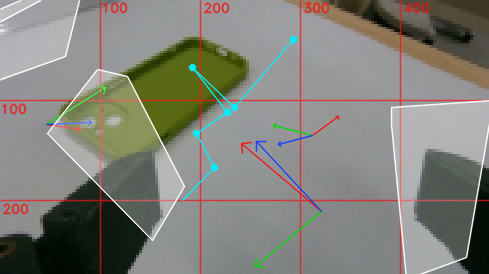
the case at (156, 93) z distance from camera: 0.25 meters
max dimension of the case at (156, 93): 0.15 meters
